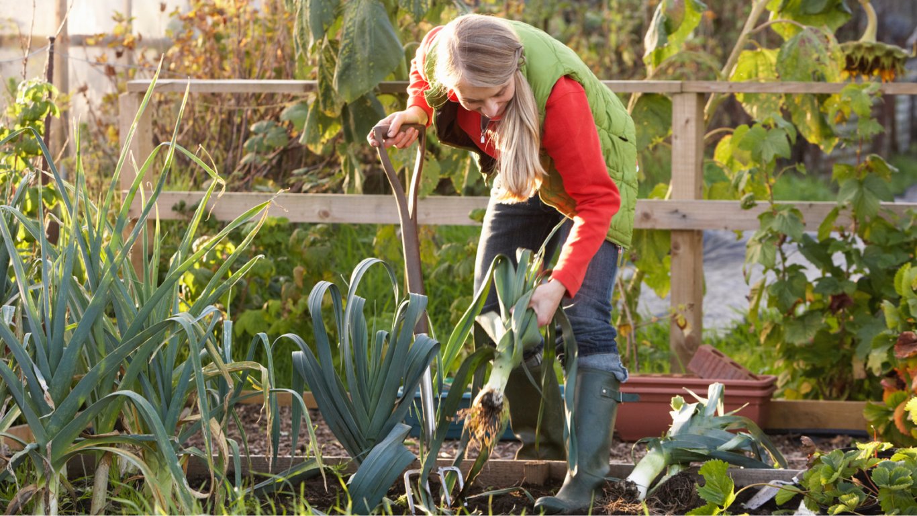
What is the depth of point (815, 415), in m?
11.484
